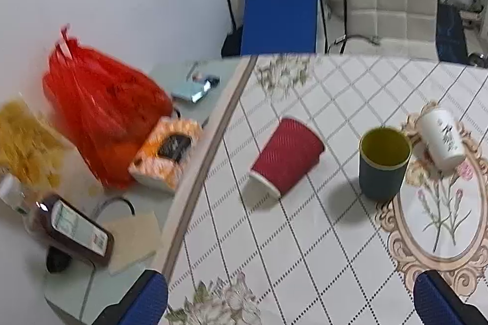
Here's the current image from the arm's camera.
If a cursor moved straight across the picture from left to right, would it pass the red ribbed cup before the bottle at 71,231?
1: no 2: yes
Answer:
1
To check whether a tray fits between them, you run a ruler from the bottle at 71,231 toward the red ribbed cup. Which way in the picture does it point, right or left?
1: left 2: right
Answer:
2
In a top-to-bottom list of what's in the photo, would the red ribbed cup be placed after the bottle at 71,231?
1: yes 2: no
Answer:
2
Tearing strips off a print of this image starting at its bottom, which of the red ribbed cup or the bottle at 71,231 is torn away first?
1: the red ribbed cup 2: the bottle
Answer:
2
